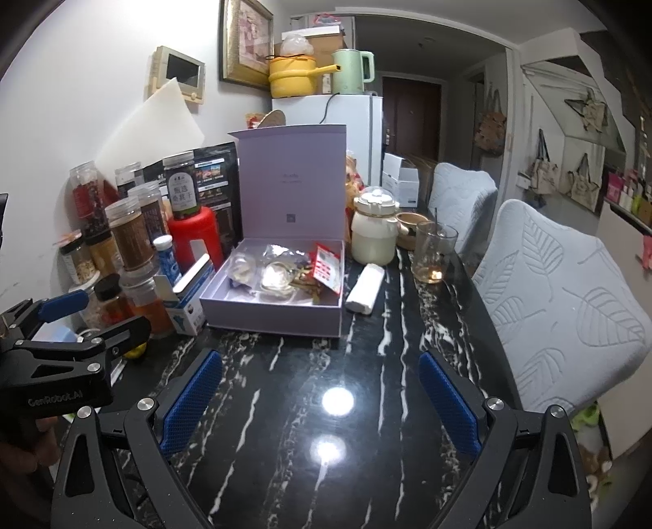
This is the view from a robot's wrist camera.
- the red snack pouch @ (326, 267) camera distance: 42.1 cm
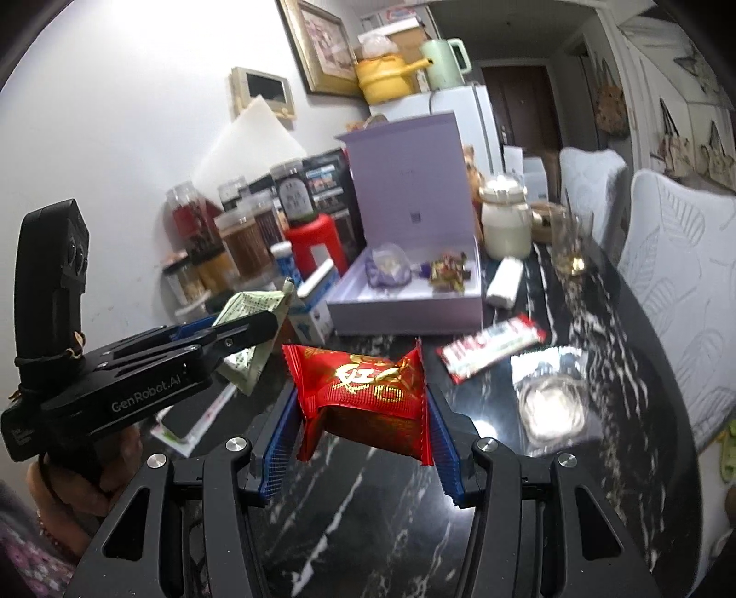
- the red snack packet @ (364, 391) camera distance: 10.8 cm
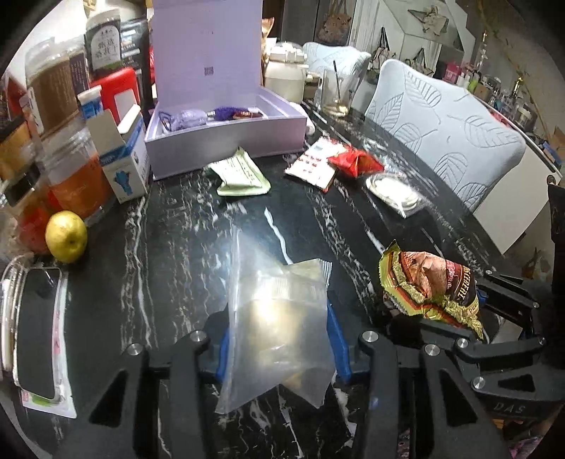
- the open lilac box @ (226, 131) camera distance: 24.0 cm
